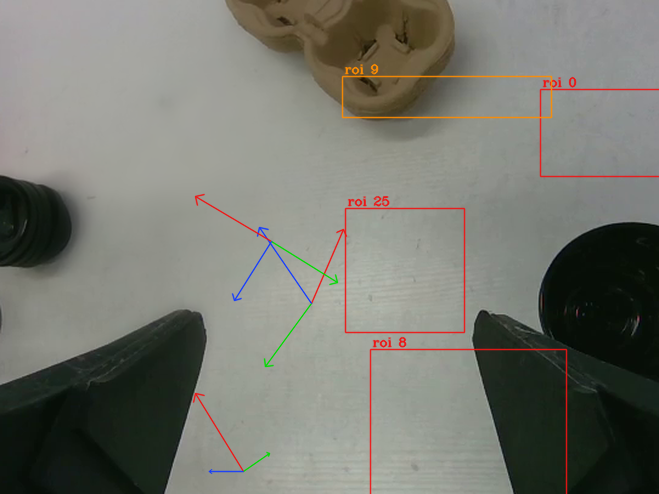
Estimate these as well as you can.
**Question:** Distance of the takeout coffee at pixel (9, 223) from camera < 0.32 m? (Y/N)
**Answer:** N

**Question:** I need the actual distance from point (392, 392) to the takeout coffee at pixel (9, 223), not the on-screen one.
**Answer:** 0.414 m

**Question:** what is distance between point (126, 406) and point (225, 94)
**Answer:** 0.423 m

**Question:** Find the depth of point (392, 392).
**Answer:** 0.370 m

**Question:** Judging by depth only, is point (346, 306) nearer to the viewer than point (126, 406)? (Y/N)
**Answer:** N

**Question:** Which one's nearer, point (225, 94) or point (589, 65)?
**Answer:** point (589, 65)

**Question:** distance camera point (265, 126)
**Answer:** 0.453 m

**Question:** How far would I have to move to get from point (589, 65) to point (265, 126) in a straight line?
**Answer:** 0.279 m

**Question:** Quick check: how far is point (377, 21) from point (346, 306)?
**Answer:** 0.240 m

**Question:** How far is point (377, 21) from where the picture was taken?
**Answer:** 0.396 m

